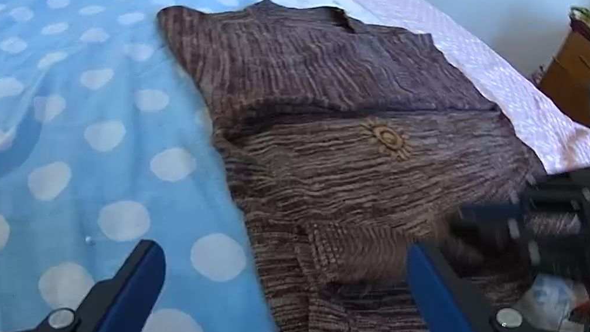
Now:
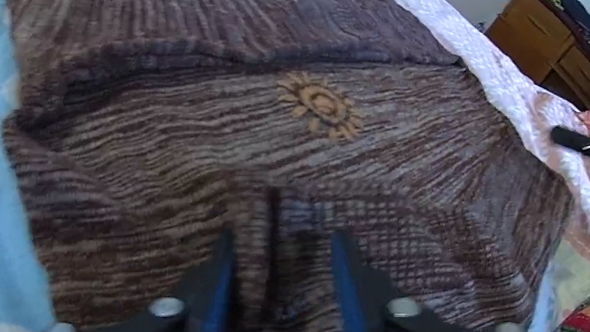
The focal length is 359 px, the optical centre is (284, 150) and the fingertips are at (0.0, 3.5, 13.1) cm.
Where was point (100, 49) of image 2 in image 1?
[262, 101]
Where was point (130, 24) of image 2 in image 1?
[269, 84]
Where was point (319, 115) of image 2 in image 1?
[385, 143]
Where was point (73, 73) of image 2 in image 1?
[248, 112]
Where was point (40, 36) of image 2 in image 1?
[219, 89]
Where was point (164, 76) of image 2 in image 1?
[294, 117]
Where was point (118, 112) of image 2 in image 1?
[272, 135]
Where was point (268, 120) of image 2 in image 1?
[355, 145]
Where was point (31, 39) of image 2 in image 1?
[215, 90]
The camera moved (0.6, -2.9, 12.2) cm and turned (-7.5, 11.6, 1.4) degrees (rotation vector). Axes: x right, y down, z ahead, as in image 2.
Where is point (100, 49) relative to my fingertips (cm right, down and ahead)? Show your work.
Same point in image 1: (262, 101)
Lens distortion: too large to triangulate
Depth by eye: about 13.4 cm
Right of the camera: about -7.8 cm
Down from the camera: about -4.3 cm
Offset = (right, down, depth) - fingertips = (-7.8, -4.3, 13.4) - (0.0, 3.5, 13.1) = (-7.8, -7.8, 0.3) cm
If I closed now, would that point be between the fingertips? no
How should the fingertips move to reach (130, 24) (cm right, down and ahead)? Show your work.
Same point in image 1: (269, 84)
Lens distortion: too large to triangulate
Depth by eye: about 17.4 cm
Right of the camera: about -8.4 cm
Down from the camera: about -6.8 cm
Offset = (right, down, depth) - fingertips = (-8.4, -6.8, 17.4) - (0.0, 3.5, 13.1) = (-8.4, -10.3, 4.3) cm
If I closed now, would that point be between the fingertips? no
